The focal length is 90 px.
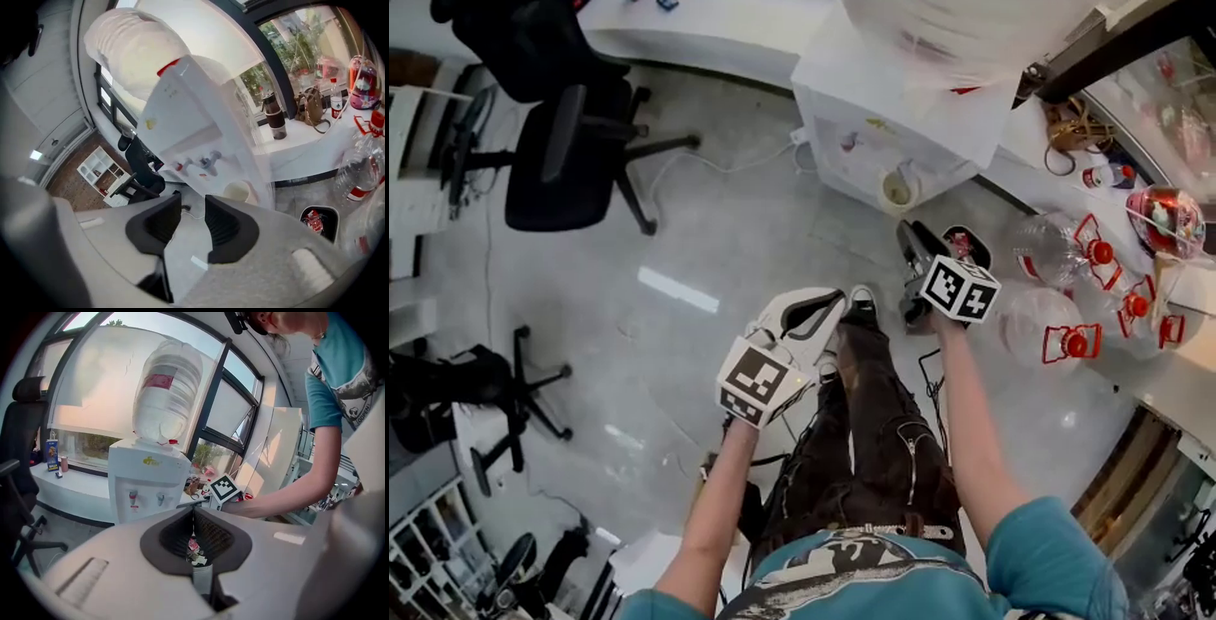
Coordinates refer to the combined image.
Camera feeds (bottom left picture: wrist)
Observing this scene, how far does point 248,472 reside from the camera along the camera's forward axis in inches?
49.07

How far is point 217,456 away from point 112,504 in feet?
4.331

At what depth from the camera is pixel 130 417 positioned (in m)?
0.658

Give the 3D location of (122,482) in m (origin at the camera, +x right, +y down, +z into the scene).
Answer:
(-0.246, 0.060, 0.266)

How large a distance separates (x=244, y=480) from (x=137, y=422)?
1451 millimetres

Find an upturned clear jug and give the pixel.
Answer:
[166, 390]

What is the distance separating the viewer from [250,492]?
115.9 cm

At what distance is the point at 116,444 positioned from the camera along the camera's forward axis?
0.819 ft

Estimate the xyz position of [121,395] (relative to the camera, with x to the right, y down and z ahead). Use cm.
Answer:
(-63.5, -60.4, 54.9)

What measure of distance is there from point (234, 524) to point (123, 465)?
324 mm

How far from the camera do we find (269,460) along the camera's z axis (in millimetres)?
990

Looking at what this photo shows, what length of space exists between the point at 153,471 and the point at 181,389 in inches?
12.39

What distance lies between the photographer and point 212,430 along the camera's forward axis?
3.142 ft

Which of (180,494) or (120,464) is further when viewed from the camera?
(180,494)

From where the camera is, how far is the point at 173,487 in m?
0.361

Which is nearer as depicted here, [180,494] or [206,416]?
[180,494]

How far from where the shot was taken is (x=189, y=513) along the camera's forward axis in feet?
0.315

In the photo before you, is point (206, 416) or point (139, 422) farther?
point (206, 416)
